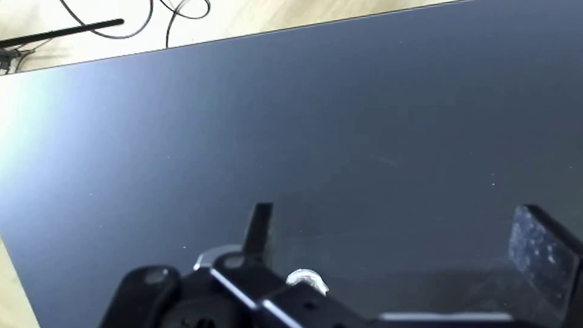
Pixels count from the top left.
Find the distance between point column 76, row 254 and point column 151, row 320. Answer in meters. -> about 0.51 meters
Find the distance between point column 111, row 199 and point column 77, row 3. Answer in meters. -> about 0.89 meters
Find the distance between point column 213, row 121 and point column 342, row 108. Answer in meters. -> about 0.14 meters
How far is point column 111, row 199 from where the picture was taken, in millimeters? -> about 527 millimeters
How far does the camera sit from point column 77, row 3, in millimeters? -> about 1200 millimeters
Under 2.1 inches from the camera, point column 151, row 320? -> no
